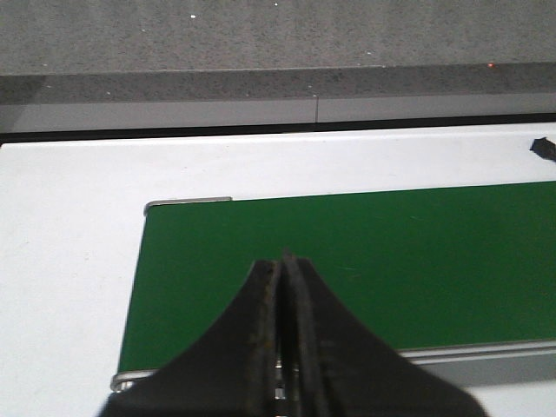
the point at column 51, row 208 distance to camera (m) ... 0.477
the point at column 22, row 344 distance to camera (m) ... 0.362
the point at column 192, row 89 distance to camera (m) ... 0.520
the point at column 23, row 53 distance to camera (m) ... 0.529
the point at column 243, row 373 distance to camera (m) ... 0.063
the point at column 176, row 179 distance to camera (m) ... 0.511
